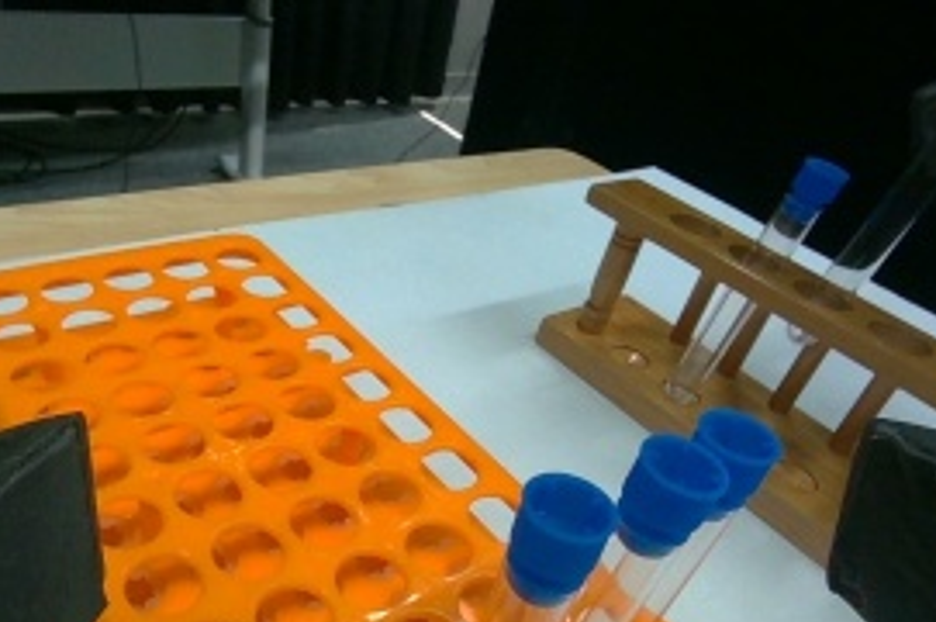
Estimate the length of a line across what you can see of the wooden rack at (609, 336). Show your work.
Actual size ≈ 9.1 cm
Opposite edges: (765, 519), (878, 310)
Size in pixels = √((878 − 765)² + (519 − 310)²) = 238 px
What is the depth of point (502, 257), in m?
0.453
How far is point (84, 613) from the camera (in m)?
0.082
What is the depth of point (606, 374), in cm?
35.5
